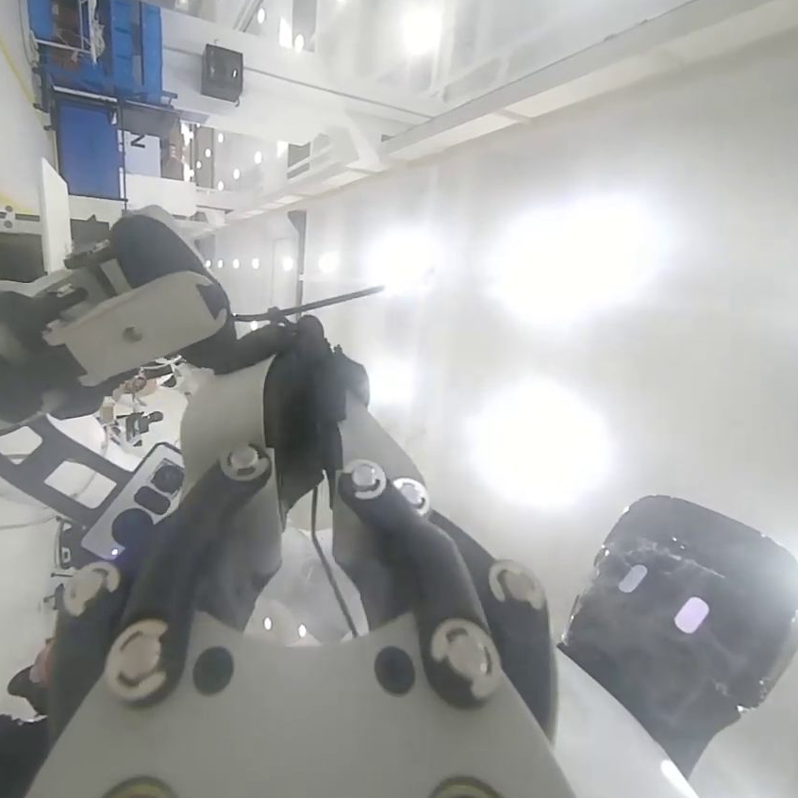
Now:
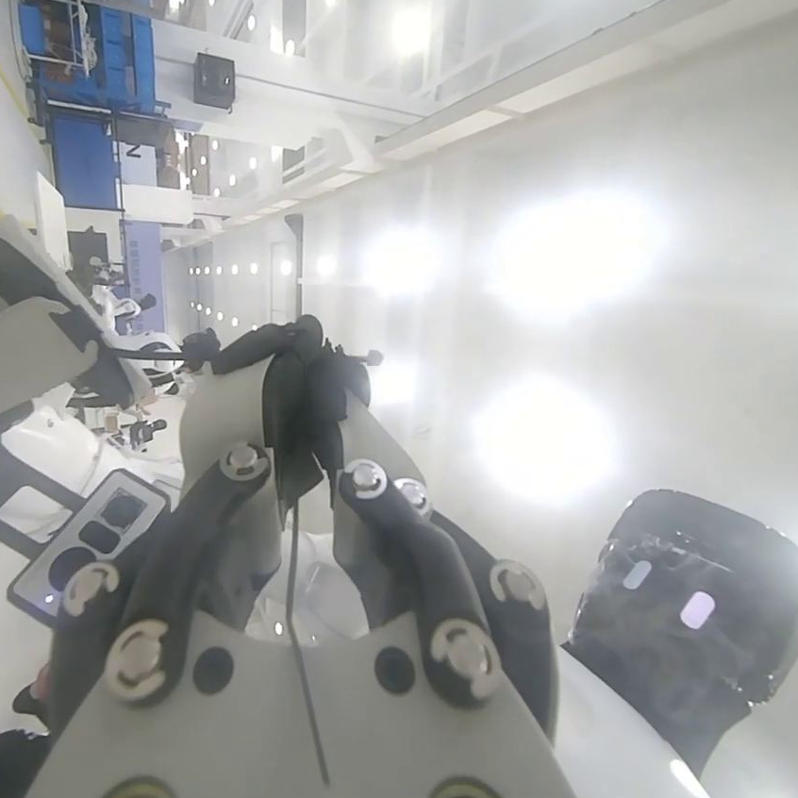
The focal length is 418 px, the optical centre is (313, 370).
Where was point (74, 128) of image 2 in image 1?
[80, 115]
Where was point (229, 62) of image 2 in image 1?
[238, 55]
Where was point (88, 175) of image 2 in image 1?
[92, 164]
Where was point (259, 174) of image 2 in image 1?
[264, 169]
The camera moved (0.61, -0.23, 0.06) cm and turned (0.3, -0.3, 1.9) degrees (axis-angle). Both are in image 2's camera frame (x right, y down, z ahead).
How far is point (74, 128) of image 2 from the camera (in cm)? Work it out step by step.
Match in image 1: (80, 115)
Lens distortion: small
Corrected for the turn = (80, 115) rotated by (-0.3, 0.3, -1.9) degrees = (75, 127)
Disparity in x = 75 − 74 = 1 px, too small to triangulate
Depth by eye ≈ 475.6 cm
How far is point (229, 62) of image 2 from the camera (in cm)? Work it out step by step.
Match in image 1: (238, 55)
Lens distortion: small
Corrected for the turn = (238, 55) rotated by (-0.3, 0.3, -1.9) degrees = (230, 61)
Disparity in x = 230 − 229 = 1 px, too small to triangulate
Depth by eye ≈ 388.2 cm
